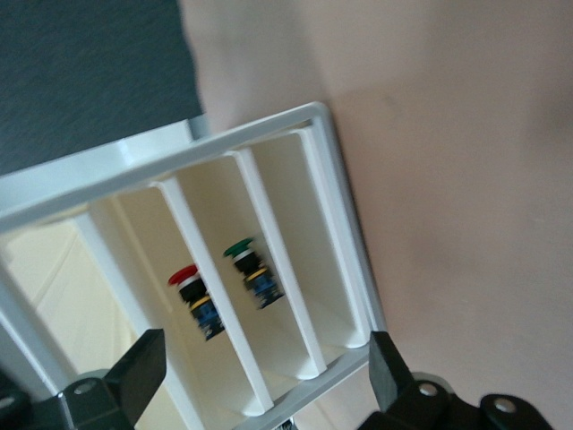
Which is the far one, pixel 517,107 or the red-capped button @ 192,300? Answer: the red-capped button @ 192,300
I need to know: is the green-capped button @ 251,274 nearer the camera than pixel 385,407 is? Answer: no
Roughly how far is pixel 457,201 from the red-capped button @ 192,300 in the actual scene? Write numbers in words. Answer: twenty-seven centimetres
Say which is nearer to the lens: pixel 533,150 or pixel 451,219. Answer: pixel 533,150
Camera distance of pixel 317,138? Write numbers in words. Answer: thirty-two centimetres
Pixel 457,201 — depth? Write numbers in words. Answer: twenty-three centimetres
